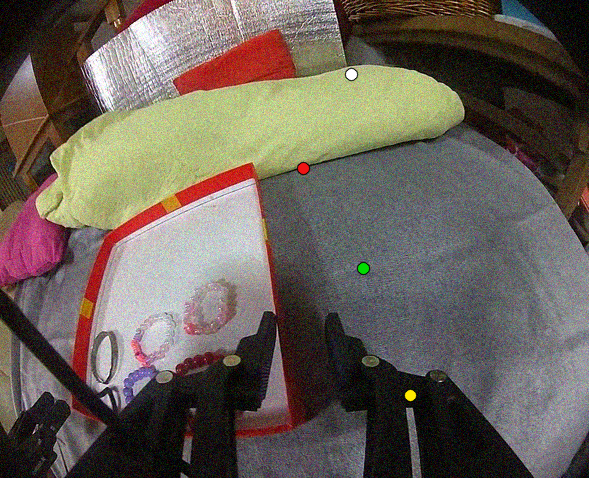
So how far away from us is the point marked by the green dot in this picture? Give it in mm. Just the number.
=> 173
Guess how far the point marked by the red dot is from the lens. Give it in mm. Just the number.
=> 280
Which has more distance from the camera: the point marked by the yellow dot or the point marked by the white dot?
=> point marked by the white dot
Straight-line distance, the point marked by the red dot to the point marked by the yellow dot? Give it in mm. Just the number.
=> 277
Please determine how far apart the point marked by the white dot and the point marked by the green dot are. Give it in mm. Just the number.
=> 288
